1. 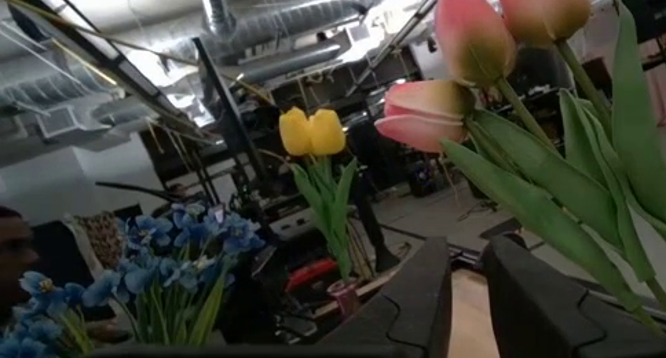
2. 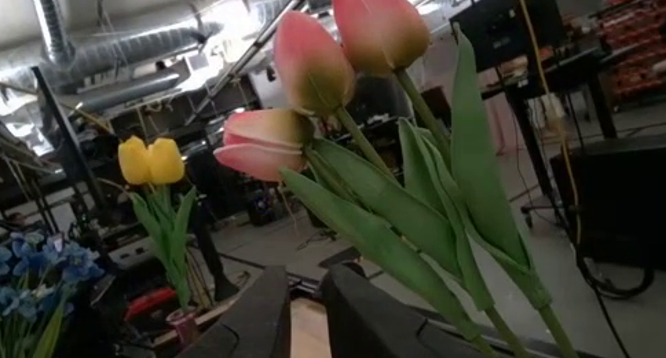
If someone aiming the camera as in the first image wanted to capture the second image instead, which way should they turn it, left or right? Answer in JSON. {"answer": "right"}
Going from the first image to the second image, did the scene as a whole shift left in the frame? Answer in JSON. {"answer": "yes"}
